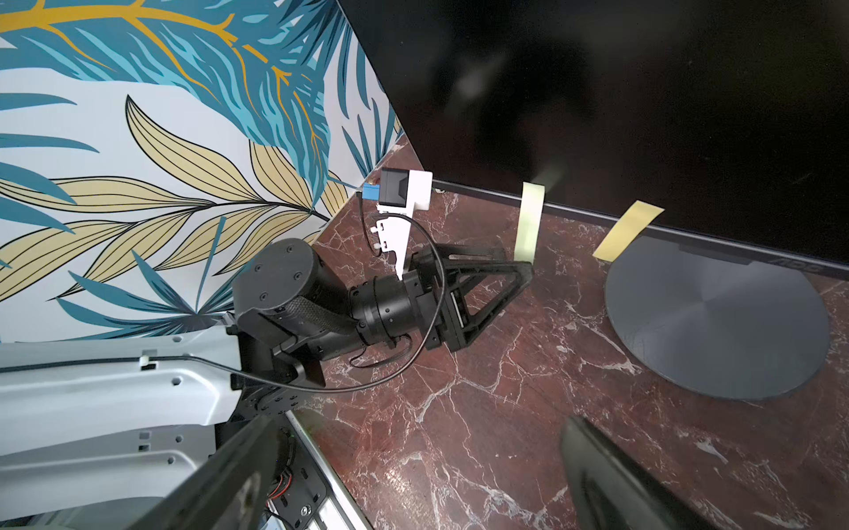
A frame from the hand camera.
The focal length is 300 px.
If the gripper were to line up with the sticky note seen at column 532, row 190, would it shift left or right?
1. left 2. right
2
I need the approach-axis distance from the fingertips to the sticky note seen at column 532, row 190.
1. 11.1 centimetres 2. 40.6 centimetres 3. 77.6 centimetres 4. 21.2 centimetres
4
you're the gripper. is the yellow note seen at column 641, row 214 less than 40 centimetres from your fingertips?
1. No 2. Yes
2
